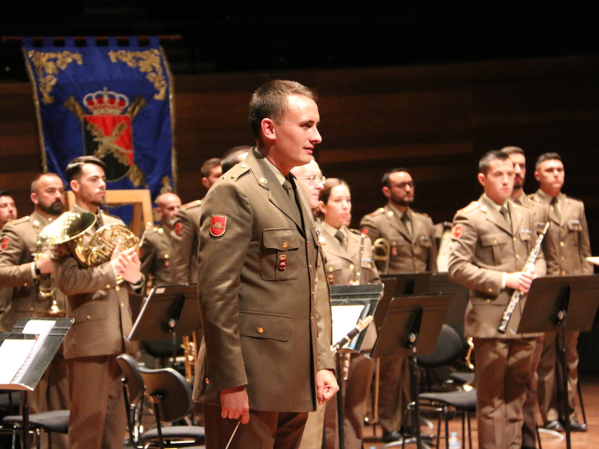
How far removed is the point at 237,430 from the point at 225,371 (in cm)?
28

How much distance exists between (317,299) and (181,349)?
7.72 metres

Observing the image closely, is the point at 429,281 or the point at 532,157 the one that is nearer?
the point at 429,281

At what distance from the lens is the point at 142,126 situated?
55.6 ft

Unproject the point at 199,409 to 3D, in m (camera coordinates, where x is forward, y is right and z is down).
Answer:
(13.11, -0.77, 1.43)

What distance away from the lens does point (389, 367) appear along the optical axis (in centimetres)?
1338

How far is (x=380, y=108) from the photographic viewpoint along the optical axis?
1822cm

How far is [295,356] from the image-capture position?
5271mm

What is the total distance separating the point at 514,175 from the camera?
40.8ft

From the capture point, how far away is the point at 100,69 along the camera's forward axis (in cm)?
1649

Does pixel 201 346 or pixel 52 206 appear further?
pixel 52 206

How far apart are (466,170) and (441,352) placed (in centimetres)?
612

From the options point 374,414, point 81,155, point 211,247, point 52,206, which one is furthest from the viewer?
point 81,155

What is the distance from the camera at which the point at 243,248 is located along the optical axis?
203 inches

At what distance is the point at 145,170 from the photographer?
16.9 metres

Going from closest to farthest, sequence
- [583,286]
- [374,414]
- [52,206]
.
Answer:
[583,286], [52,206], [374,414]

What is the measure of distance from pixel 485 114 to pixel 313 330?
43.7 ft

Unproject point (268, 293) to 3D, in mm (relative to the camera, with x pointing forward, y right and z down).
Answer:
(5245, -97, 213)

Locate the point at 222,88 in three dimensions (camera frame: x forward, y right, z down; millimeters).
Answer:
(17613, -793, -1405)

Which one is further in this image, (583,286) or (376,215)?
(376,215)

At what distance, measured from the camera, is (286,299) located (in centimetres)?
528

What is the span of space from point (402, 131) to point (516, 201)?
742cm

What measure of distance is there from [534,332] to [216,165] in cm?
339
